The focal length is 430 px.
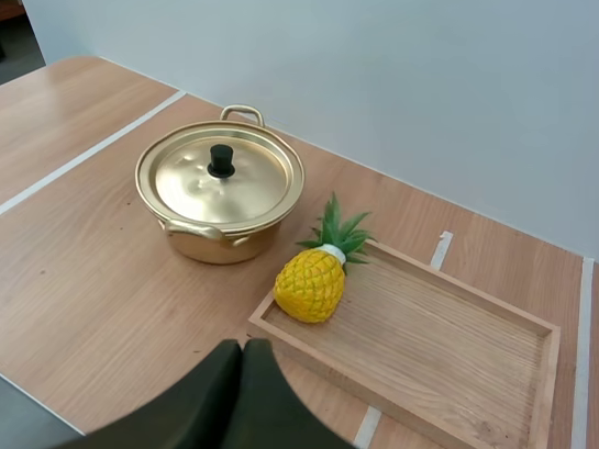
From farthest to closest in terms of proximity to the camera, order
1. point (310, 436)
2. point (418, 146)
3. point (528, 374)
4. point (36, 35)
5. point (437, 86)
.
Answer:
point (36, 35), point (418, 146), point (437, 86), point (528, 374), point (310, 436)

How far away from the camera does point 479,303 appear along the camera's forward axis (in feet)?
1.431

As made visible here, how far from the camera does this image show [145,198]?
40.1 cm

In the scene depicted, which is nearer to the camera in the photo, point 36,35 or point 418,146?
point 418,146

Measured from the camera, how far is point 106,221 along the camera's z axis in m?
0.471

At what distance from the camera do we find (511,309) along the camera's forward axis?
1.390ft

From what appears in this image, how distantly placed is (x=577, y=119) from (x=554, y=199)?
10.0cm

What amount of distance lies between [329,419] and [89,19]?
69.1 cm

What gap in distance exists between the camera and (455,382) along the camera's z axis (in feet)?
1.235

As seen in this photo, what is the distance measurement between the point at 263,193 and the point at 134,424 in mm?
367

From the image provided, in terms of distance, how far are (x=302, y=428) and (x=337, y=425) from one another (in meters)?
0.310

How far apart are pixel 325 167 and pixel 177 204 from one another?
24.4cm

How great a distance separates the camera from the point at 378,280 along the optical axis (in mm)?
448

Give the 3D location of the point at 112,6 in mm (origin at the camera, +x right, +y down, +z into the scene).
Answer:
(-280, -327, 641)

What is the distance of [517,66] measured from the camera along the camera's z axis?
43.6cm

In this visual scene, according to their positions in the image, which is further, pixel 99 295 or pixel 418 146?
pixel 418 146

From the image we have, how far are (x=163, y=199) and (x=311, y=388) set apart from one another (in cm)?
22.4

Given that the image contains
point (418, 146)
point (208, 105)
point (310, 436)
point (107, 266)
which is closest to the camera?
point (310, 436)

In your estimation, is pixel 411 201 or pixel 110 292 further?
pixel 411 201

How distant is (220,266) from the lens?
0.448m

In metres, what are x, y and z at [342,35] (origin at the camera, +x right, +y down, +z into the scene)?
(0.050, -0.220, 0.503)

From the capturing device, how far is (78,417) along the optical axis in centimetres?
32.4

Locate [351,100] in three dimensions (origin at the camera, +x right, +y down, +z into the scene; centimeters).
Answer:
(6.5, -15.8, 54.9)
